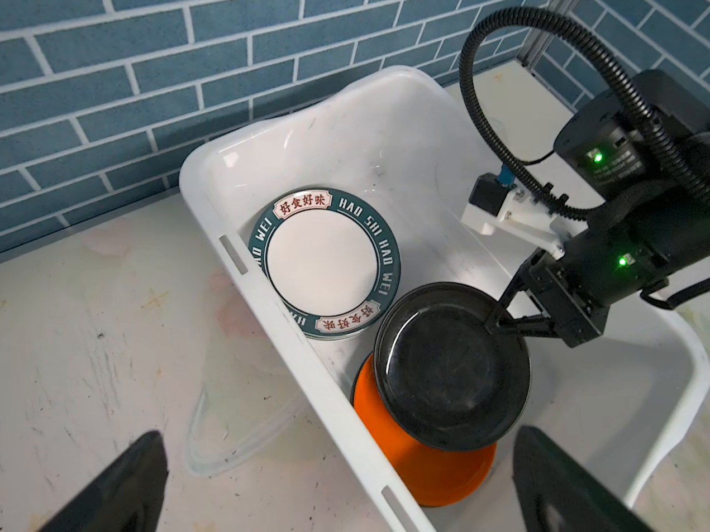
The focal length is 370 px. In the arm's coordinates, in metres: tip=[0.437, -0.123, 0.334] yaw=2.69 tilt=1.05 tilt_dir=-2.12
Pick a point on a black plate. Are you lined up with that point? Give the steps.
Black plate: at (450, 372)
Going straight down, the gripper lands at: (276, 478)
Offset right in the image ≈ 0.161 m
Offset up in the image ≈ 0.080 m
Image right, in the arm's axes = (cos(yaw), sin(yaw)) = (cos(2.69), sin(2.69)) = (-0.900, 0.436)
Image up, in the arm's axes = (-sin(yaw), cos(yaw)) = (-0.436, -0.900)
Move = offset right × image right + offset up × image up = 0.161 × (-0.900, 0.436) + 0.080 × (-0.436, -0.900) = (-0.180, -0.002) m
New position = tip + move = (0.437, -0.123) + (-0.180, -0.002) = (0.257, -0.125) m
Length of the move = √((-0.180)² + (-0.002)²) = 0.180 m
Lined up (within 0.02 m)? 0.180 ≥ 0.02, so no
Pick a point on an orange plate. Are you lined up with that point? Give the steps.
Orange plate: at (443, 477)
Going straight down, the gripper lands at: (276, 478)
Offset right in the image ≈ 0.161 m
Offset up in the image ≈ -0.001 m
Image right, in the arm's axes = (cos(yaw), sin(yaw)) = (cos(2.69), sin(2.69)) = (-0.900, 0.436)
Image up, in the arm's axes = (-sin(yaw), cos(yaw)) = (-0.436, -0.900)
Move = offset right × image right + offset up × image up = 0.161 × (-0.900, 0.436) + (-0.001) × (-0.436, -0.900) = (-0.144, 0.071) m
New position = tip + move = (0.437, -0.123) + (-0.144, 0.071) = (0.293, -0.052) m
Length of the move = √((-0.144)² + 0.071²) = 0.161 m
Lined up (within 0.02 m)? 0.161 ≥ 0.02, so no
